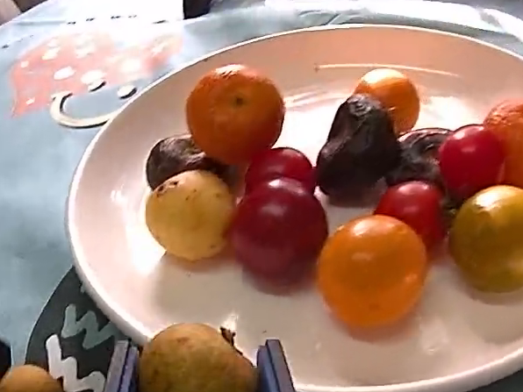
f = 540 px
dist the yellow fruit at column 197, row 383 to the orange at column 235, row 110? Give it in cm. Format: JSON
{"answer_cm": 14.5}
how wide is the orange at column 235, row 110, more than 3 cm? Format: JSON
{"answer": true}
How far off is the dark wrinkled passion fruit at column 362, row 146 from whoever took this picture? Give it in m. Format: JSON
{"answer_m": 0.218}
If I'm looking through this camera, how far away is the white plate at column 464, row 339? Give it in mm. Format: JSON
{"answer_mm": 170}
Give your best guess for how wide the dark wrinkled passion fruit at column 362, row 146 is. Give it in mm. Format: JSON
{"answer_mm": 32}
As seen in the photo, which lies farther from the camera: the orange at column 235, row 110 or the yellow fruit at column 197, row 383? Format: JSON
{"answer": "orange"}
